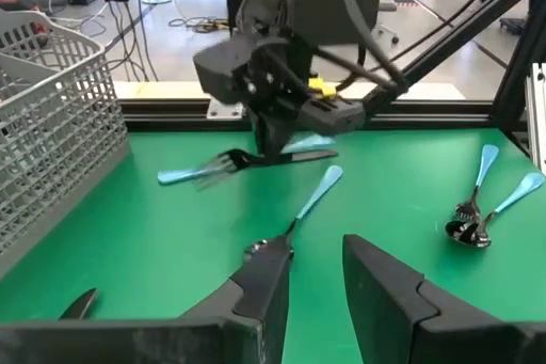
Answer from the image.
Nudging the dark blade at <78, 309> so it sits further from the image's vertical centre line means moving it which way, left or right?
left
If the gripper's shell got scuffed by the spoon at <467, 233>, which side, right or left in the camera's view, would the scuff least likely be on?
left
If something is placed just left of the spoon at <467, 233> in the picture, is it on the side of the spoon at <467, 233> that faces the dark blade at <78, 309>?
yes
